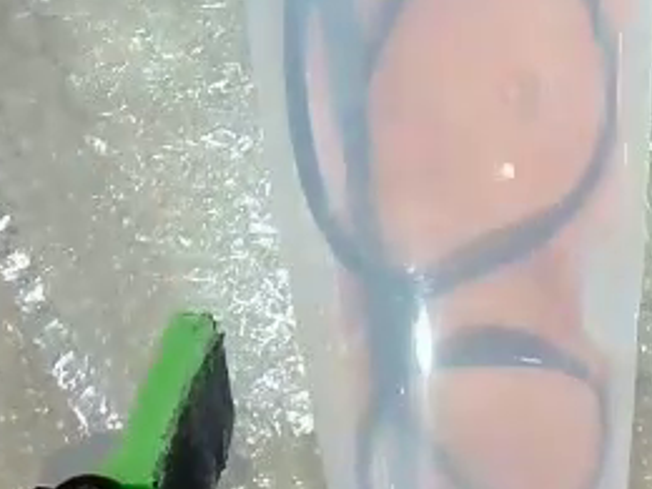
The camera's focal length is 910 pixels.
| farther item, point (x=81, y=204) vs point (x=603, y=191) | point (x=81, y=204) |
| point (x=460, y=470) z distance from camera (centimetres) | 19.3 |
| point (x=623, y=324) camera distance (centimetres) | 17.1 |
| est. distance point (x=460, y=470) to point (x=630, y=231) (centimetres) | 6.7 |
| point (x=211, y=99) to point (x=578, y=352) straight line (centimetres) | 8.6 |
